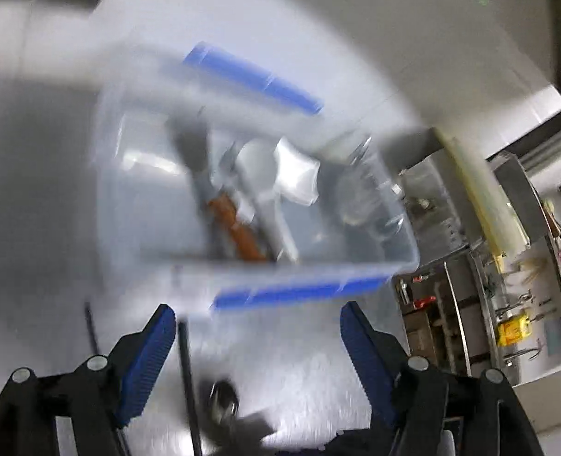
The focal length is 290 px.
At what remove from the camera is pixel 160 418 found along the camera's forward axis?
20.7cm

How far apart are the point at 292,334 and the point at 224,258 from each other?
0.448 feet

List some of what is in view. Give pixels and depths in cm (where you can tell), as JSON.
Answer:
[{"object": "brown wooden handle", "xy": [235, 231], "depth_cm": 35.3}, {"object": "thin black chopstick", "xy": [189, 402], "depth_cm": 23.6}, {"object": "white plastic spoon", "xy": [277, 222], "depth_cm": 38.3}, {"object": "shiny steel table", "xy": [4, 216]}, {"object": "small clear square lid", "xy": [295, 170]}, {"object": "shiny metal spoon", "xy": [222, 397], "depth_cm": 26.1}]

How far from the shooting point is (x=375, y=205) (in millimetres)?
487

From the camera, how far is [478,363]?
5.210ft

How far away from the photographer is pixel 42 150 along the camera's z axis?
0.755ft

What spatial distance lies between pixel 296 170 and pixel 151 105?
245 millimetres

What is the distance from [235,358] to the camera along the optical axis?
11.58 inches

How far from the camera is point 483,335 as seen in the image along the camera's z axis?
5.289 ft

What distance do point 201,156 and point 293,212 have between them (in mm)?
177

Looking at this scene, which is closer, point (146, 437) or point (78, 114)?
point (146, 437)

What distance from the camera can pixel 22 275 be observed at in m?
0.18

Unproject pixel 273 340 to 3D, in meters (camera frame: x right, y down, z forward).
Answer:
(-0.007, 0.141, 0.341)

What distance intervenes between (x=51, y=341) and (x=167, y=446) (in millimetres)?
147

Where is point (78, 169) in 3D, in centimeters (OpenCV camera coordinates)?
(-22.4, -6.8, 25.7)

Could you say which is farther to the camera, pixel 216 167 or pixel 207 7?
pixel 216 167

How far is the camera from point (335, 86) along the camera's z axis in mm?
430

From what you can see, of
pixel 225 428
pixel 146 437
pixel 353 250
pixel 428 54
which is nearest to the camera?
pixel 146 437
